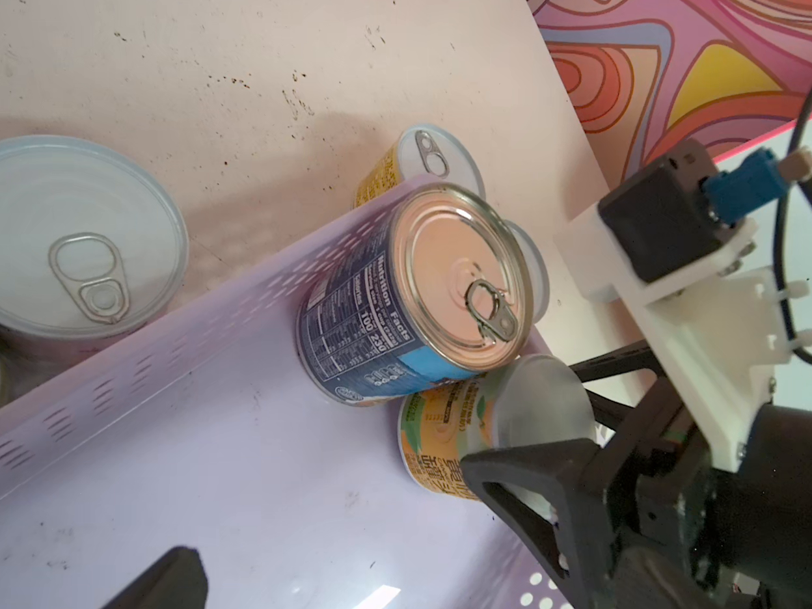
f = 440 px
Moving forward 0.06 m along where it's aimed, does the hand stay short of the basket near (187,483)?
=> Yes
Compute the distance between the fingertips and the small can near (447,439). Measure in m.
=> Around 0.137 m
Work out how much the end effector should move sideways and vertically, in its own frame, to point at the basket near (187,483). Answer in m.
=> 0.106 m left, 0.070 m down
